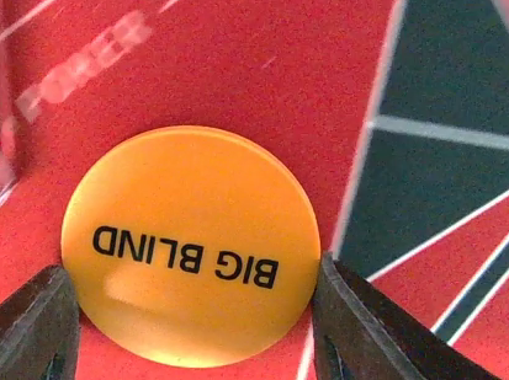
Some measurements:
the orange disc physical width (centimetres) = 4.7
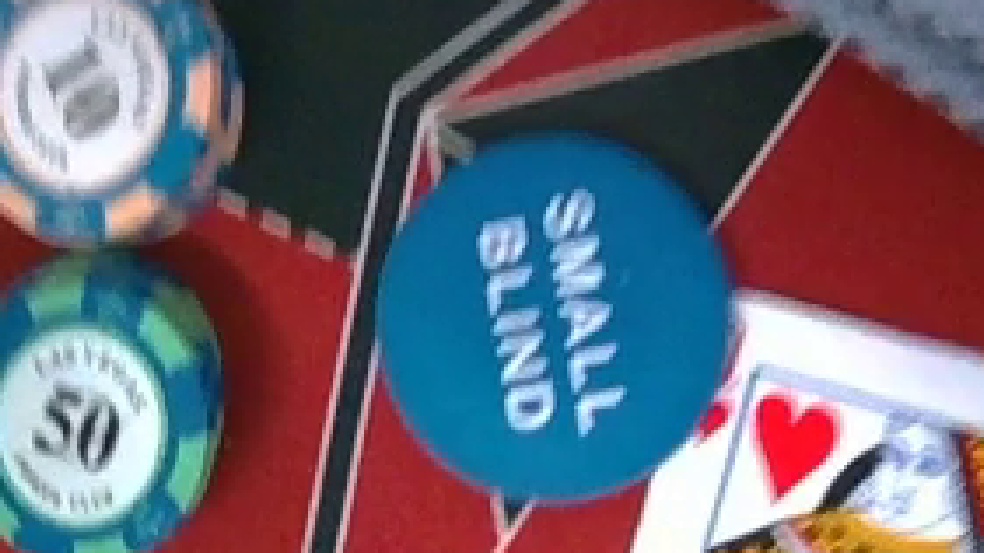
the SMALL BLIND disc physical width (centimetres) = 4.8
